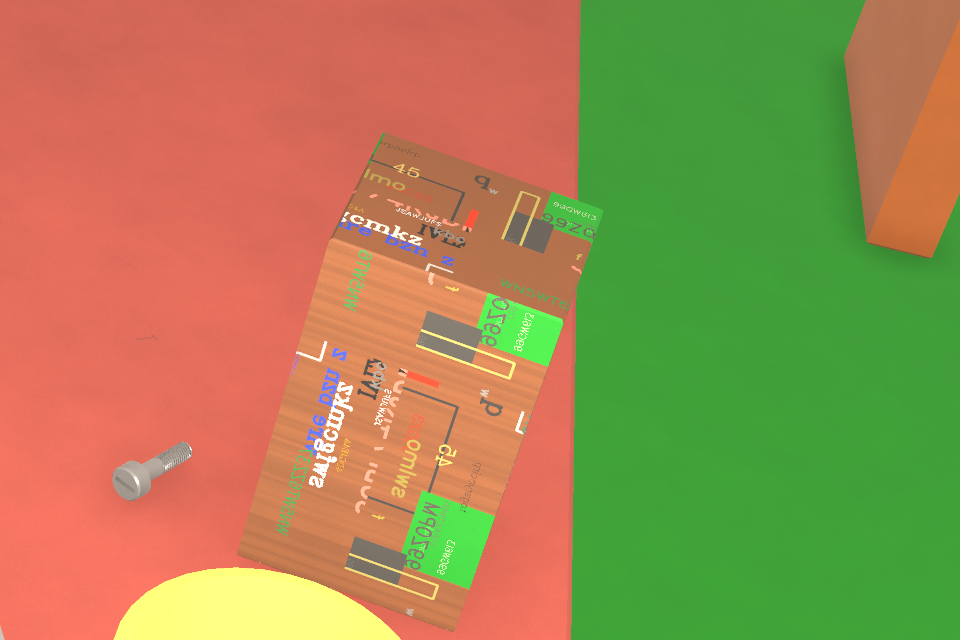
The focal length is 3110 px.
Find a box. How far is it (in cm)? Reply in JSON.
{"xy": [416, 379], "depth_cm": 90.2}
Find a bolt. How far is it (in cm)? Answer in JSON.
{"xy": [141, 475], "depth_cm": 95.4}
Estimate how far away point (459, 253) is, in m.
0.894
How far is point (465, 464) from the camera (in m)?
0.915
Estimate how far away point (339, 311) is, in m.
0.895
